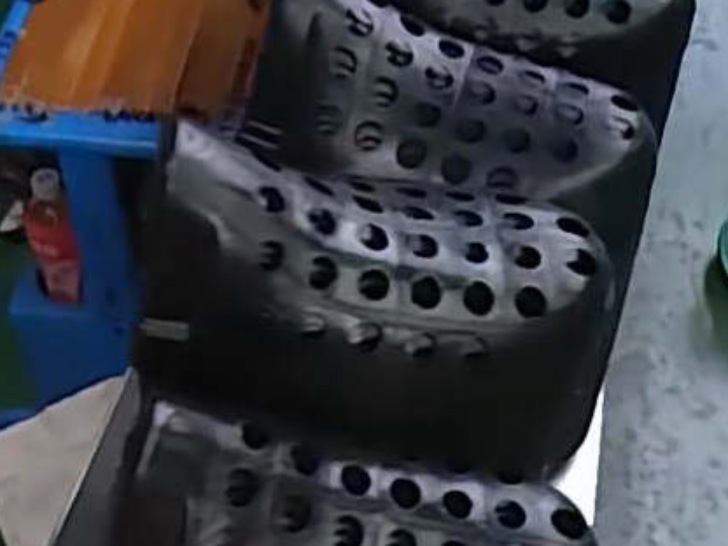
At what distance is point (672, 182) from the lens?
0.696 meters

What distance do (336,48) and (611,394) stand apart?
26.1cm

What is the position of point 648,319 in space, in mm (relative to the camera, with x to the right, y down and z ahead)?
(161, 26, 585)

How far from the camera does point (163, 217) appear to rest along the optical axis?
0.849 ft

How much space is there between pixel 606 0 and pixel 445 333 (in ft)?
0.735

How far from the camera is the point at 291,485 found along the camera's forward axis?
0.824 feet

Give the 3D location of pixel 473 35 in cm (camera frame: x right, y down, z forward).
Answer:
(4.4, -9.3, 42.9)

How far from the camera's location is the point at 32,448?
3.299 feet

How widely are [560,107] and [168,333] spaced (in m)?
0.195

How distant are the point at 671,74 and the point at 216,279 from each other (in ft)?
0.978

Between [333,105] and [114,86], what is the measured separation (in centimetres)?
72.1

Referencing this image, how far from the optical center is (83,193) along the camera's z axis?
99.5cm

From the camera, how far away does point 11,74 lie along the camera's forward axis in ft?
3.261

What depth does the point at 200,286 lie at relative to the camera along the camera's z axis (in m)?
0.264

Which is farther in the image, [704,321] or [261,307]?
[704,321]

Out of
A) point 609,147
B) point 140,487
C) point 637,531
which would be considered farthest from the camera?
point 637,531

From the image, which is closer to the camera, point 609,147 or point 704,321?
point 609,147

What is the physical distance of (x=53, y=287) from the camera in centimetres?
113.5

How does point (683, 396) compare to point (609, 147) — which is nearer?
point (609, 147)

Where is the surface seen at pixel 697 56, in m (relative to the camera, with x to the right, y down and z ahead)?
(0.244, -0.156, 0.778)

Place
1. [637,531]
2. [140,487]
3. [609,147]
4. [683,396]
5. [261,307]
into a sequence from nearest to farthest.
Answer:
[140,487], [261,307], [609,147], [637,531], [683,396]

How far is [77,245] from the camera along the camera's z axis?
1.047 meters
